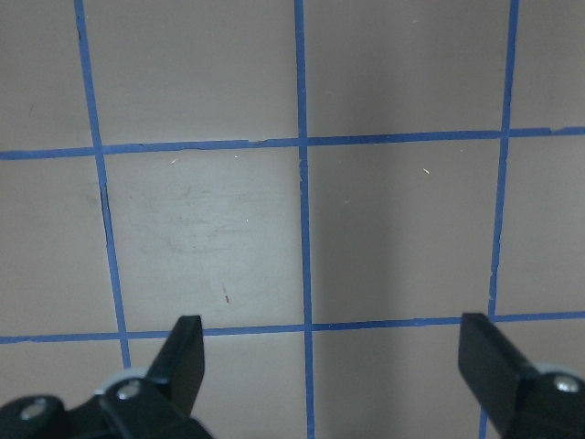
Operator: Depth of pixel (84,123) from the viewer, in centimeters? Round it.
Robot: ~50 cm.
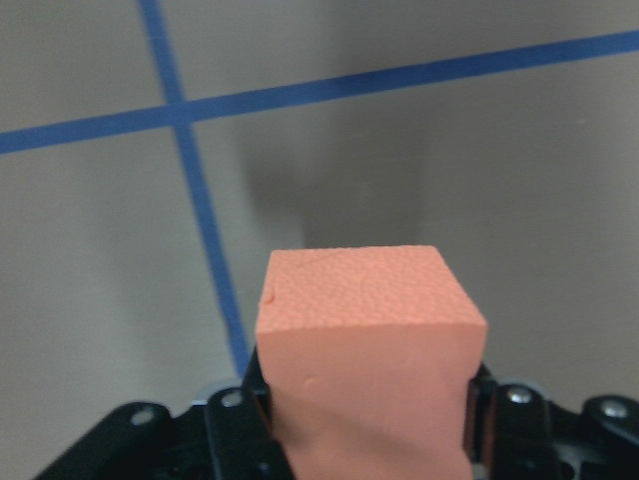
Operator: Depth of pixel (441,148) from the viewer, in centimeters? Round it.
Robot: ~23 cm.
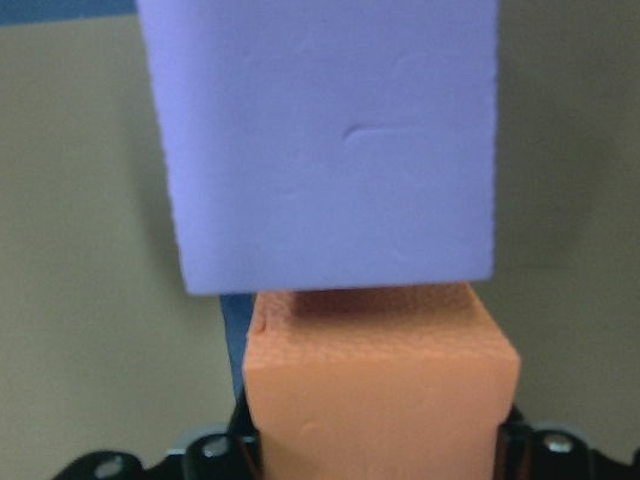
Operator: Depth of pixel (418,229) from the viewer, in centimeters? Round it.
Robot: ~10 cm.
